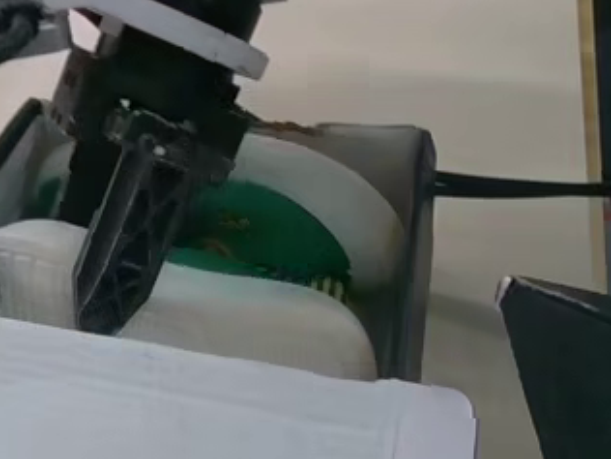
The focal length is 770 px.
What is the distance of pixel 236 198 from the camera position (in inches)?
11.63

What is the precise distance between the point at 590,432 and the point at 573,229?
27.2 centimetres

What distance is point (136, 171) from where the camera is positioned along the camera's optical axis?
24.5 centimetres

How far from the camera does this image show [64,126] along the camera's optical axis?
0.26 meters

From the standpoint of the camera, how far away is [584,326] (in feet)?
0.30

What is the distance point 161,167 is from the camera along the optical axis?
24.9 cm

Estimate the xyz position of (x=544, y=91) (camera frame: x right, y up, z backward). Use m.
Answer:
(0.120, 0.070, -0.415)

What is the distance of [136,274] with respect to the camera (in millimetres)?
253

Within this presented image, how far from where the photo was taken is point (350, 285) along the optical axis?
28.9cm

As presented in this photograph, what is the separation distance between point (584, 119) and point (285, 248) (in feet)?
0.61

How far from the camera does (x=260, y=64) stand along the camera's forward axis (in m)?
0.25

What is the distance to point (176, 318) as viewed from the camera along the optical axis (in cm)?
26.1

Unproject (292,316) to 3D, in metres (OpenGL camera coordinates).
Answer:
(-0.005, -0.029, -0.258)

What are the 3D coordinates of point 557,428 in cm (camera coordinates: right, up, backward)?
(2.9, -2.3, -9.3)
